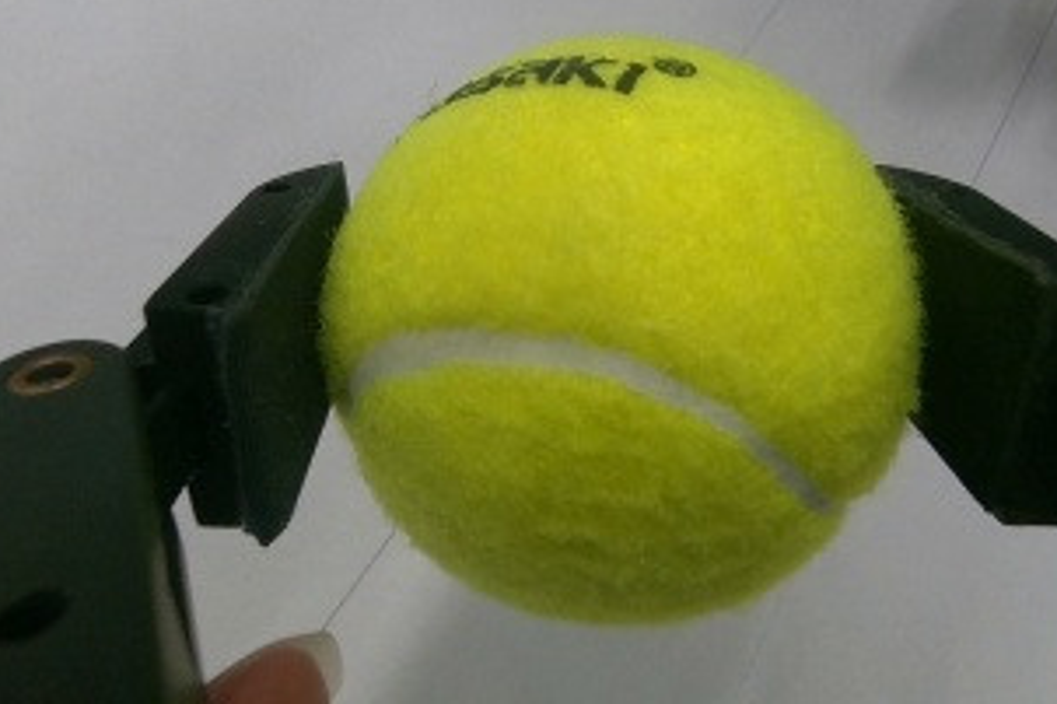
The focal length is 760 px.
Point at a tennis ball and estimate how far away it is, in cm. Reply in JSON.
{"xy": [621, 288], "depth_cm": 7.0}
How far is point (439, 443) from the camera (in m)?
0.078
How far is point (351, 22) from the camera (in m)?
0.256
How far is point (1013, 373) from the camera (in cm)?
8.2
